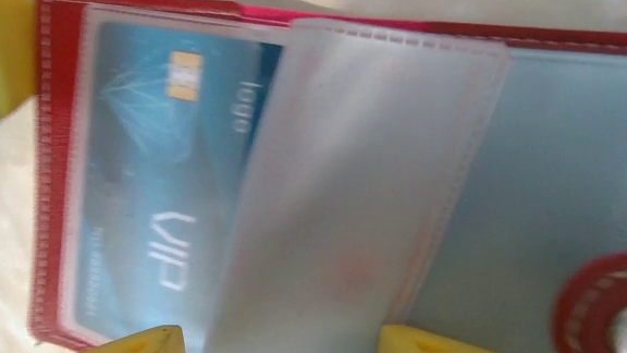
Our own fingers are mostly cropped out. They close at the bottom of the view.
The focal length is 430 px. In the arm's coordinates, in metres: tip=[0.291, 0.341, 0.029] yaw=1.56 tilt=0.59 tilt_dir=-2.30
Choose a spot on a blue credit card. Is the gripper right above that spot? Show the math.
Blue credit card: at (175, 95)
Where the gripper would land: (292, 336)
Gap right in the picture ≈ -0.030 m
Gap up in the picture ≈ 0.057 m
Picture right, in the arm's axes = (cos(yaw), sin(yaw)) = (cos(1.56), sin(1.56)) = (0.011, 1.000)
Picture up, in the arm's axes = (-sin(yaw), cos(yaw)) = (-1.000, 0.011)
Move = gap right · picture right + gap up · picture up = -0.030 · (0.011, 1.000) + 0.057 · (-1.000, 0.011) = (-0.057, -0.029) m
Goal = tip + move = (0.291, 0.341) + (-0.057, -0.029) = (0.234, 0.312) m
Distance to move = √((-0.057)² + (-0.029)²) = 0.064 m
Lined up (within 0.02 m)? 0.064 ≥ 0.02, so no
